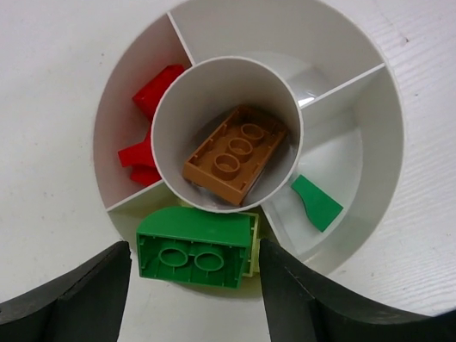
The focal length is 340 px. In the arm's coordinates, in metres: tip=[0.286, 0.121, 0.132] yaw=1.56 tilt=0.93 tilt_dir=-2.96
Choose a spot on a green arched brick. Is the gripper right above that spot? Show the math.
Green arched brick: pixel (192, 263)
Going straight down, the gripper lands at: (194, 247)
Error right in the picture ≈ -0.004 m
Error up in the picture ≈ -0.008 m
Picture right, in the arm's axes = (cos(yaw), sin(yaw)) = (cos(1.56), sin(1.56)) = (0.011, 1.000)
Picture up, in the arm's axes = (-sin(yaw), cos(yaw)) = (-1.000, 0.011)
Move = error right * picture right + error up * picture up = -0.004 * (0.011, 1.000) + (-0.008) * (-1.000, 0.011) = (0.008, -0.004) m
New position = tip + move = (0.286, 0.121) + (0.008, -0.004) = (0.294, 0.117) m
Distance to move = sqrt(0.008^2 + (-0.004)^2) = 0.009 m
Lined up (within 0.02 m)? 0.009 < 0.02, so yes
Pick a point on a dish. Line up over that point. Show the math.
Dish: pixel (274, 24)
Going straight down, the gripper lands at: (194, 247)
Error right in the picture ≈ 0.034 m
Error up in the picture ≈ 0.106 m
Picture right, in the arm's axes = (cos(yaw), sin(yaw)) = (cos(1.56), sin(1.56)) = (0.011, 1.000)
Picture up, in the arm's axes = (-sin(yaw), cos(yaw)) = (-1.000, 0.011)
Move = error right * picture right + error up * picture up = 0.034 * (0.011, 1.000) + 0.106 * (-1.000, 0.011) = (-0.106, 0.035) m
New position = tip + move = (0.286, 0.121) + (-0.106, 0.035) = (0.180, 0.156) m
Distance to move = sqrt((-0.106)^2 + 0.035^2) = 0.112 m
Lined up already (within 0.02 m)? 0.112 >= 0.02, so no
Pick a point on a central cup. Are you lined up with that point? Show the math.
Central cup: pixel (226, 84)
Going straight down, the gripper lands at: (194, 247)
Error right in the picture ≈ 0.014 m
Error up in the picture ≈ 0.072 m
Picture right, in the arm's axes = (cos(yaw), sin(yaw)) = (cos(1.56), sin(1.56)) = (0.011, 1.000)
Picture up, in the arm's axes = (-sin(yaw), cos(yaw)) = (-1.000, 0.011)
Move = error right * picture right + error up * picture up = 0.014 * (0.011, 1.000) + 0.072 * (-1.000, 0.011) = (-0.072, 0.015) m
New position = tip + move = (0.286, 0.121) + (-0.072, 0.015) = (0.214, 0.136) m
Distance to move = sqrt((-0.072)^2 + 0.015^2) = 0.074 m
Lined up (within 0.02 m)? 0.074 >= 0.02, so no
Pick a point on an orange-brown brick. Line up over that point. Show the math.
Orange-brown brick: pixel (235, 153)
Going straight down, the gripper lands at: (194, 247)
Error right in the picture ≈ 0.014 m
Error up in the picture ≈ 0.044 m
Picture right, in the arm's axes = (cos(yaw), sin(yaw)) = (cos(1.56), sin(1.56)) = (0.011, 1.000)
Picture up, in the arm's axes = (-sin(yaw), cos(yaw)) = (-1.000, 0.011)
Move = error right * picture right + error up * picture up = 0.014 * (0.011, 1.000) + 0.044 * (-1.000, 0.011) = (-0.044, 0.014) m
New position = tip + move = (0.286, 0.121) + (-0.044, 0.014) = (0.242, 0.135) m
Distance to move = sqrt((-0.044)^2 + 0.014^2) = 0.046 m
Lined up already (within 0.02 m)? 0.046 >= 0.02, so no
